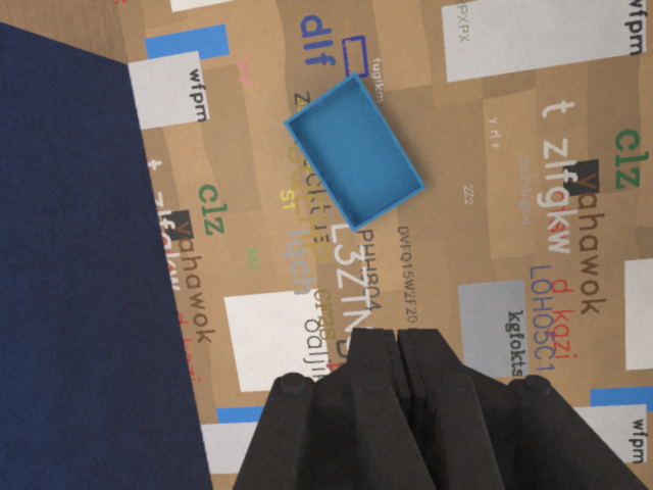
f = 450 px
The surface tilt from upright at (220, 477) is 90°.
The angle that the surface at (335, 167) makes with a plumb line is 90°.
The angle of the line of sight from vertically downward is 14°.
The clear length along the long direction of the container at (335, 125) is 3.1 inches.
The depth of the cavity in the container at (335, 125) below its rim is 0.7 inches.
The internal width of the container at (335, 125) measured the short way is 2.0 inches.
